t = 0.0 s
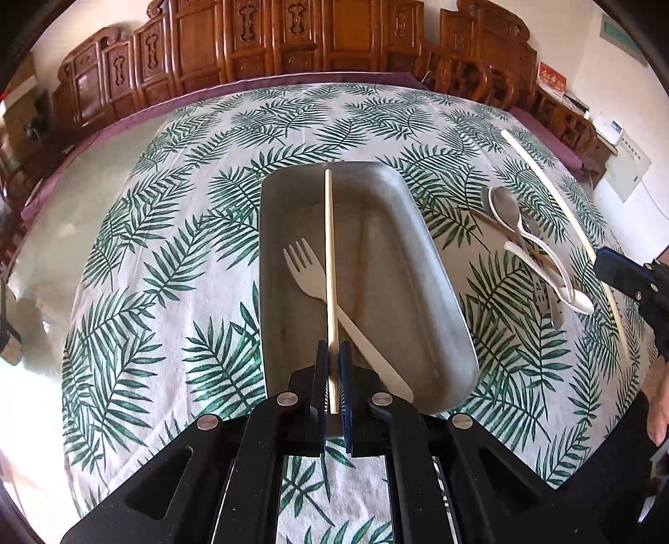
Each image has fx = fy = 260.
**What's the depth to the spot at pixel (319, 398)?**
Roughly 0.081 m

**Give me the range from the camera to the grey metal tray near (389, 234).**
Roughly 0.243 m

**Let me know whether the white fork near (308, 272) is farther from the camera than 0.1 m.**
Yes

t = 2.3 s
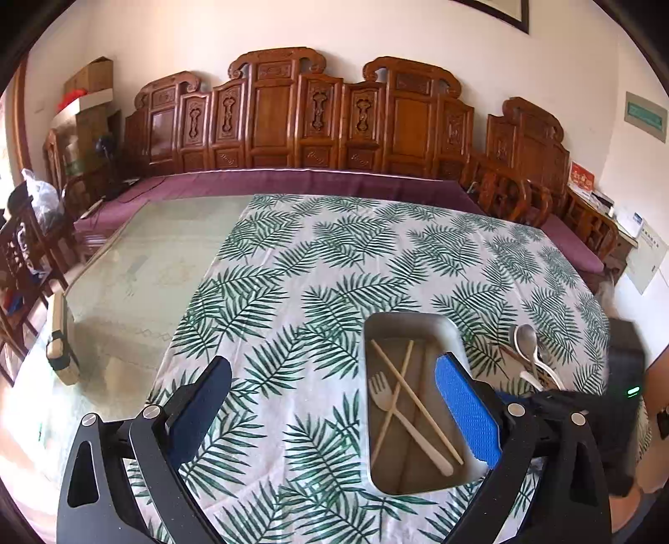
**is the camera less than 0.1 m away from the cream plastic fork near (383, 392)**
No

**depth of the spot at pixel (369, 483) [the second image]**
Roughly 0.174 m

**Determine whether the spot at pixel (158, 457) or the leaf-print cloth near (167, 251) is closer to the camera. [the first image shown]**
The spot at pixel (158, 457)

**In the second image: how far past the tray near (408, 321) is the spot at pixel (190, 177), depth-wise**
Roughly 0.815 m

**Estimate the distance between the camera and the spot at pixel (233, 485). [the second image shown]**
Roughly 0.190 m

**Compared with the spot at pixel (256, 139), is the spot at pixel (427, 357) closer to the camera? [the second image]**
Yes

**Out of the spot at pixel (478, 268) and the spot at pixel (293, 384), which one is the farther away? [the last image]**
The spot at pixel (478, 268)

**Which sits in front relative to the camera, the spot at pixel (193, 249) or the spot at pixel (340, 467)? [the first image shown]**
The spot at pixel (340, 467)

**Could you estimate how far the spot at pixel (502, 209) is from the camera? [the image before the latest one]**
Roughly 0.257 m

